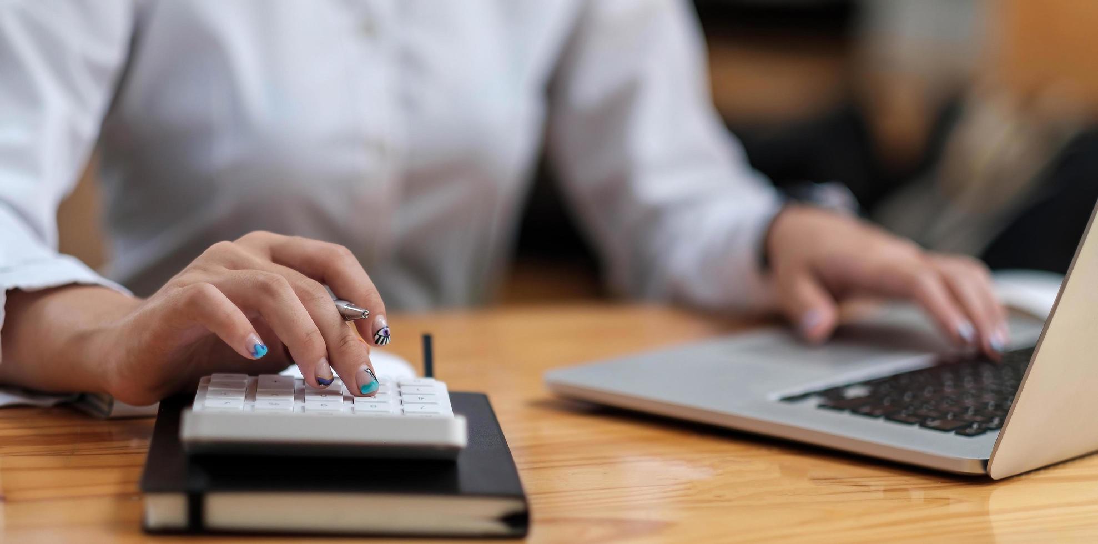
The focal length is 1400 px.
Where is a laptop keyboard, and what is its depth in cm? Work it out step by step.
Position in the image: (935, 394)
Opposite edges: (781, 399), (1016, 388)
Apparent size = √((1016 - 781)² + (399 - 388)²) = 235 px
Physical size ≈ 12.0 cm
Depth = focal length · physical size / apparent size = 1400 · 12.0 / 235 = 71.5 cm
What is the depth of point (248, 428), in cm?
51.7
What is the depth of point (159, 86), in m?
0.968
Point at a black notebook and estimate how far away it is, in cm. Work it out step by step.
Position in the image: (338, 488)
Opposite edges: (141, 488), (519, 488)
Apparent size = 519 - 141 = 378 px
Physical size ≈ 14.0 cm
Depth = focal length · physical size / apparent size = 1400 · 14.0 / 378 = 51.9 cm
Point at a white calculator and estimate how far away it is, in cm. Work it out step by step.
Position in the image: (322, 418)
Opposite edges: (184, 413), (464, 422)
Apparent size = √((464 - 184)² + (422 - 413)²) = 280 px
Physical size ≈ 10.6 cm
Depth = focal length · physical size / apparent size = 1400 · 10.6 / 280 = 53.0 cm
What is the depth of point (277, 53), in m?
0.999
